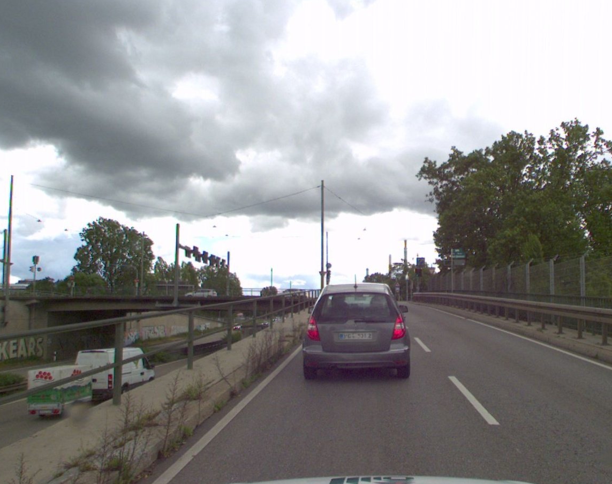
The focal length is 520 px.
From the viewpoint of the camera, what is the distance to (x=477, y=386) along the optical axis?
7384mm

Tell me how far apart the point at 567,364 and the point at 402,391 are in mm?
3898

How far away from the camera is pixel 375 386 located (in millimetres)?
7541

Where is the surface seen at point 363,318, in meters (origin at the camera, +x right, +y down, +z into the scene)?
(0.96, 1.18, 8.00)

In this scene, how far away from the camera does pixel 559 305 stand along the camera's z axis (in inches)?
515

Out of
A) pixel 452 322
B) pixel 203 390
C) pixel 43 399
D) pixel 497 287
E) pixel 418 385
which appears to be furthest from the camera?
pixel 497 287

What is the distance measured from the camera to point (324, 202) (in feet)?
171

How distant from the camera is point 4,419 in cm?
2359

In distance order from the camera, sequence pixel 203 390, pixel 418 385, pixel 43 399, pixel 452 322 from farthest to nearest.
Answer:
pixel 43 399, pixel 452 322, pixel 418 385, pixel 203 390

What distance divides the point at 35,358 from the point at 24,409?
1558 inches

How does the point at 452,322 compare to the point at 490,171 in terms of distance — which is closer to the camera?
the point at 452,322

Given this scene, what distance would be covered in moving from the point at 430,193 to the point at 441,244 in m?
4.31

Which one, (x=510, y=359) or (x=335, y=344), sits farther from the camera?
(x=510, y=359)

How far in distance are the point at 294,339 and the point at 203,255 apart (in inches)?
2148

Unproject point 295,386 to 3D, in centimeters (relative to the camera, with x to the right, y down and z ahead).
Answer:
(-10, 216, 777)

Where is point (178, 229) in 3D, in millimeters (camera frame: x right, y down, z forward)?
(-13118, -1214, 57852)

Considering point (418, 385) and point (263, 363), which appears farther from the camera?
point (263, 363)

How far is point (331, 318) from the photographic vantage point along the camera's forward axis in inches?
316

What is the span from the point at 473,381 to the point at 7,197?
56151 mm

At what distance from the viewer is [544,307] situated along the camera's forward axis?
1437 centimetres

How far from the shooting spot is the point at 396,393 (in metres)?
7.32

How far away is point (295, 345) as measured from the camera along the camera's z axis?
42.2 ft

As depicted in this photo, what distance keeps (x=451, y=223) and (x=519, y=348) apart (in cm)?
2482
